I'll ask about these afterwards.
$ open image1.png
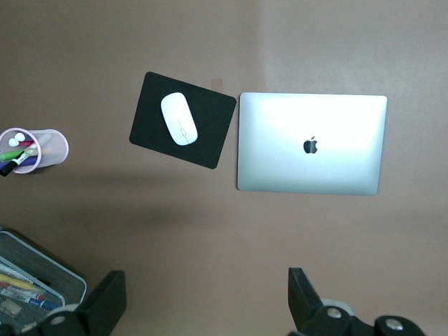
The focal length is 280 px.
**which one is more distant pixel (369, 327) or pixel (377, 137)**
pixel (377, 137)

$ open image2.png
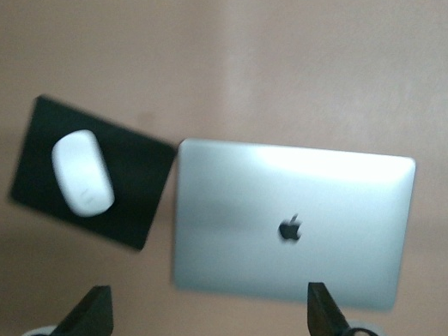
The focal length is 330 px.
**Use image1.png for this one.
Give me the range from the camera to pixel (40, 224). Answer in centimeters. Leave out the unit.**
66.3

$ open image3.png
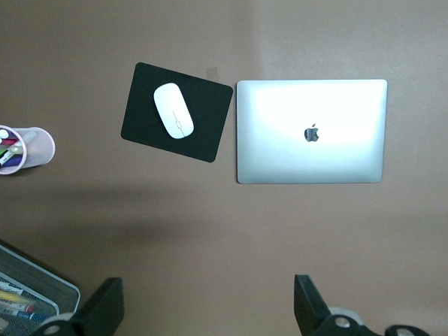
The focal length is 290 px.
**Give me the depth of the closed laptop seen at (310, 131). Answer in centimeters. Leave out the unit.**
59.4

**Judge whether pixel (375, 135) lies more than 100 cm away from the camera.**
No.

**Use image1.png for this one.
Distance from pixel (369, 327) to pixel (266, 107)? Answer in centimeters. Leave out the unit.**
51.7

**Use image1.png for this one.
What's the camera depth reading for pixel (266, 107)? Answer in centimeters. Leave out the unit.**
58.2

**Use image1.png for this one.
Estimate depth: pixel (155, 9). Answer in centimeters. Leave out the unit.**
57.6

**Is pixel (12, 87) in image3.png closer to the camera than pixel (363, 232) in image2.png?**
No.

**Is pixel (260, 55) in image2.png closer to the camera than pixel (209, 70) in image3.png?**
Yes.

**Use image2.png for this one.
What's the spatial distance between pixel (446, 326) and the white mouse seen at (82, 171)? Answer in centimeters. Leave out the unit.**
53.2

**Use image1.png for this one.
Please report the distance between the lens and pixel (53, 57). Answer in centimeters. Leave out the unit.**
60.5

